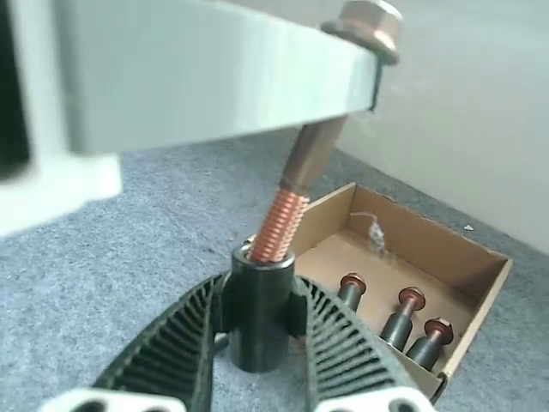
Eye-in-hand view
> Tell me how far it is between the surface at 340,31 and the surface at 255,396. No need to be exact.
roughly 21 cm
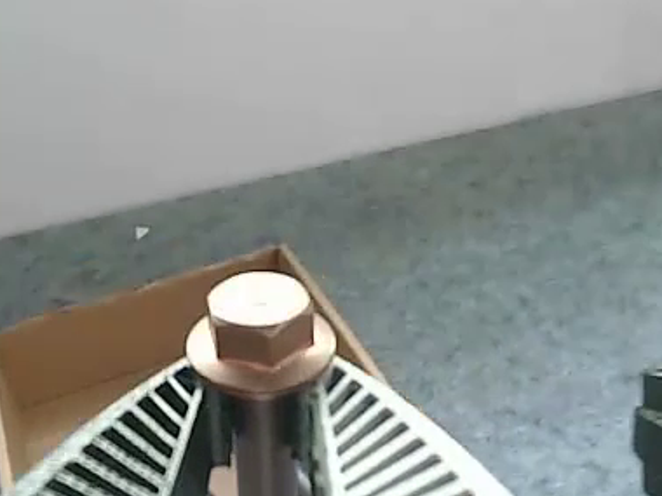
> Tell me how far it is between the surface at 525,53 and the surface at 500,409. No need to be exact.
roughly 28 cm
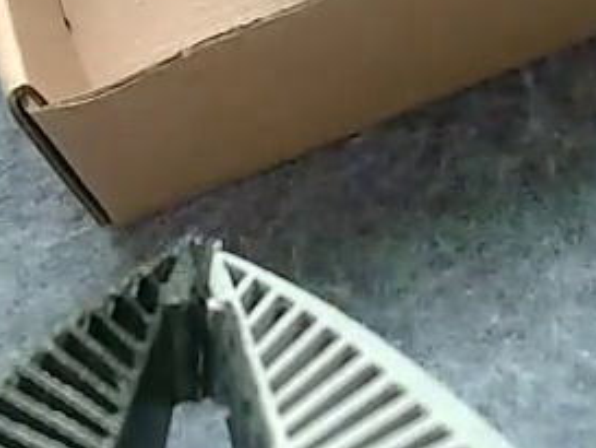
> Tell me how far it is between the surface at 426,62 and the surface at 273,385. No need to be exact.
roughly 10 cm
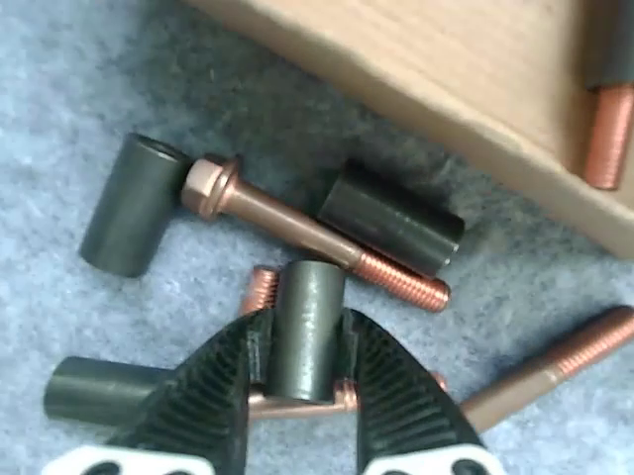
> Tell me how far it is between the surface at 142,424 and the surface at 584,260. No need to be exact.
roughly 12 cm
